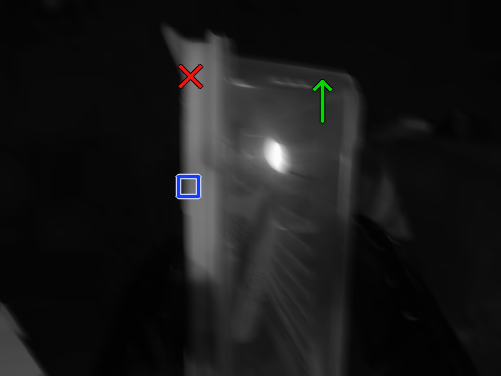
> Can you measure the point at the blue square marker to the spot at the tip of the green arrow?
roughly 5 cm
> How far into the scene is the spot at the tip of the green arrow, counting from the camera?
About 10 cm from the camera.
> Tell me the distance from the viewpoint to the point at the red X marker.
About 8 cm from the camera.
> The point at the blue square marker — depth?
About 8 cm from the camera.
